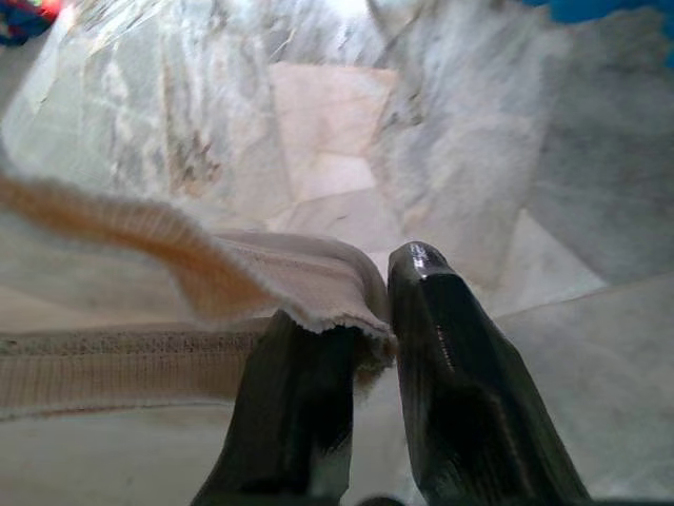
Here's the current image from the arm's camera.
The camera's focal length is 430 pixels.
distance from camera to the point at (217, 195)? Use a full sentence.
The camera is separated from the point at (217, 195) by 97.9 centimetres.
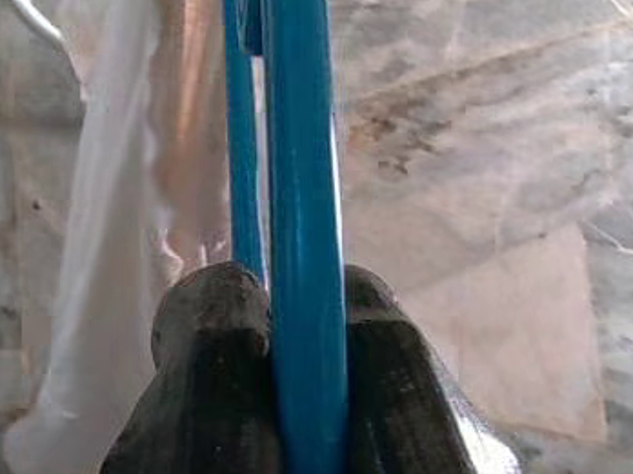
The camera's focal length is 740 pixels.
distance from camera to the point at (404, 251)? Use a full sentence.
The camera is separated from the point at (404, 251) by 103.8 centimetres.
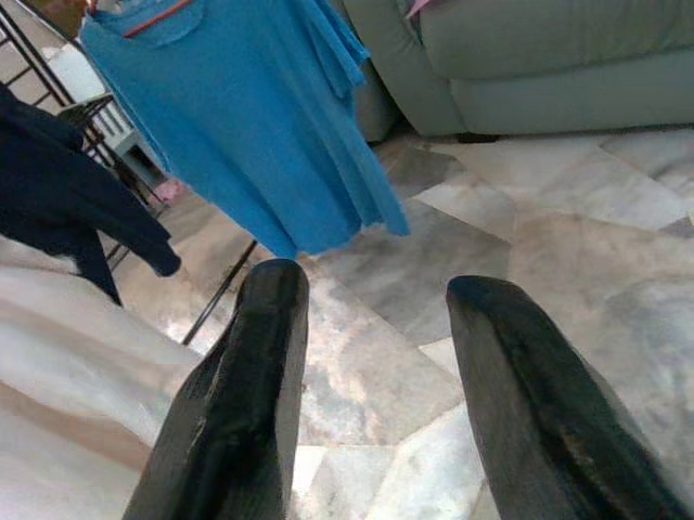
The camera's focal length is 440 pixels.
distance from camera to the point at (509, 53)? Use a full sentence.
The camera is separated from the point at (509, 53) by 91.1 centimetres.
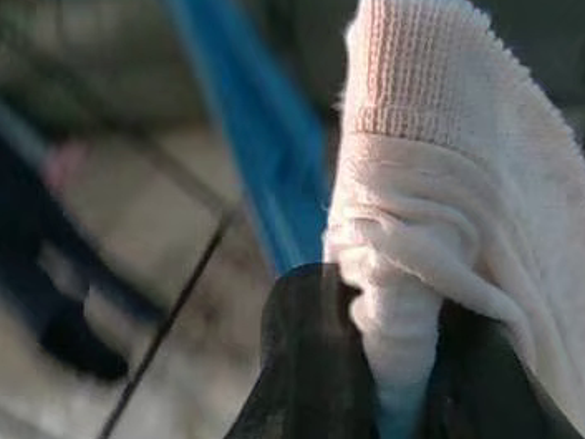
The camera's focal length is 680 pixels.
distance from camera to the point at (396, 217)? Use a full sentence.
The camera is separated from the point at (396, 217) by 6.9 centimetres.
